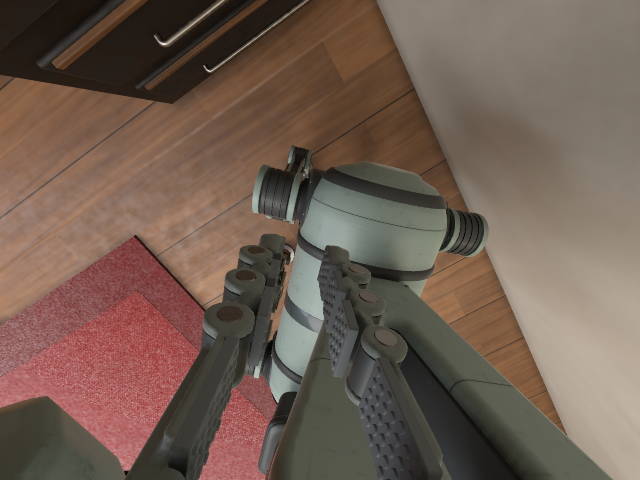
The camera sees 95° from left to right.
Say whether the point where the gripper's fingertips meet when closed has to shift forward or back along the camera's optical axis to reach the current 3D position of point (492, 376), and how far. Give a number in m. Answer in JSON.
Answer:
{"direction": "forward", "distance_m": 0.165}

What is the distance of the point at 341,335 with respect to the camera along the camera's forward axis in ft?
0.336

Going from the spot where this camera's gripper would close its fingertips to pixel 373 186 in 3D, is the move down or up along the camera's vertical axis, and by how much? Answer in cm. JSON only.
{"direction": "up", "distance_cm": 9.9}

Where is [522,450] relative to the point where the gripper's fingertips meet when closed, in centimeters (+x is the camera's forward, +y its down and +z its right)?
(9.2, 15.4, 17.4)

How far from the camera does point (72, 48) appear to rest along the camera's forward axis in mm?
441

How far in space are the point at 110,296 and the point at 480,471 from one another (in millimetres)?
1378

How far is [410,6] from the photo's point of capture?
0.759 m

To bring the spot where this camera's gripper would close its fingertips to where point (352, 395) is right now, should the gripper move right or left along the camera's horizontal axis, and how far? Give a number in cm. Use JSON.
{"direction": "right", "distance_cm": 2.0}

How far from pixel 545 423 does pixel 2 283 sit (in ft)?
5.698

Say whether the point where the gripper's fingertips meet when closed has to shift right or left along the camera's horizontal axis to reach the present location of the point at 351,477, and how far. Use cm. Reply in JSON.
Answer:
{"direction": "right", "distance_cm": 2.9}

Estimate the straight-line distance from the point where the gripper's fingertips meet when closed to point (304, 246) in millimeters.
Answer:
359

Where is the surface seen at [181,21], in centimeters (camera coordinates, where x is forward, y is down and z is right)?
(55.5, -41.1, -26.0)

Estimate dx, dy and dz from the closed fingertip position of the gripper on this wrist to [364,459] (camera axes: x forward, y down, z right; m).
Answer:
(0.052, 0.131, 0.039)

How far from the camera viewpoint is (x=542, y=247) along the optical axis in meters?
0.814

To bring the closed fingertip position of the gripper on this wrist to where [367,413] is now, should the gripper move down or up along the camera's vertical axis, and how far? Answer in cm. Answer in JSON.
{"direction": "down", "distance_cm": 3.4}

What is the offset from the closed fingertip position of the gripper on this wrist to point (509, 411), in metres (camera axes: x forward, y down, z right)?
(0.124, 0.141, 0.184)

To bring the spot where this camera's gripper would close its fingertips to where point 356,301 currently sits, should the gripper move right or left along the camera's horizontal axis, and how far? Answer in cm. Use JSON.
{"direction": "right", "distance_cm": 2.3}

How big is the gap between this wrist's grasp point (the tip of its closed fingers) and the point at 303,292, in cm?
38.5

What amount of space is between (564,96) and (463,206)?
2.336ft

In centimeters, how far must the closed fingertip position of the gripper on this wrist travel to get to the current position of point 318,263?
34.8
